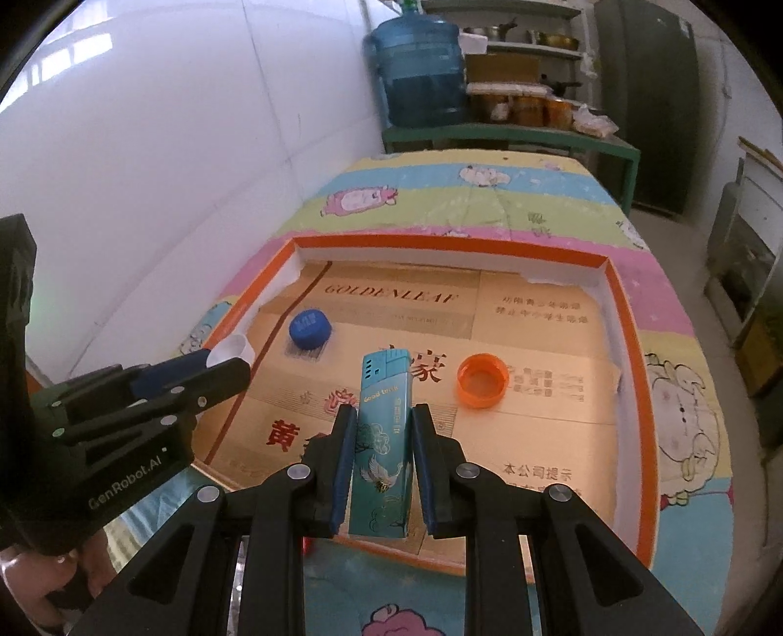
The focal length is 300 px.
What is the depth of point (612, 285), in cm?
18.1
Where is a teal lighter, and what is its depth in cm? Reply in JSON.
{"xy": [384, 436], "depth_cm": 11.3}
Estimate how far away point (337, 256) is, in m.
0.289
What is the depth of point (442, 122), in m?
0.718
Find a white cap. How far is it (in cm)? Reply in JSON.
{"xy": [231, 349], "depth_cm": 16.8}
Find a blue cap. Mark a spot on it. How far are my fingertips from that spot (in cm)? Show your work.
Where the fingertips would meet: pixel (388, 417), depth: about 12.9 cm
Blue cap: pixel (310, 329), depth: about 20.9 cm
Ahead = object depth - fingertip depth = 20.9 - 12.9 = 8.0 cm
Right of the fingertips: about -5.5 cm
Down from the fingertips: about -4.0 cm
Straight-line distance = sqrt(ahead^2 + right^2 + down^2) = sqrt(8.0^2 + (-5.5)^2 + (-4.0)^2) = 10.5 cm
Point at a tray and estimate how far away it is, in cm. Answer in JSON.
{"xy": [632, 343], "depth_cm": 14.5}
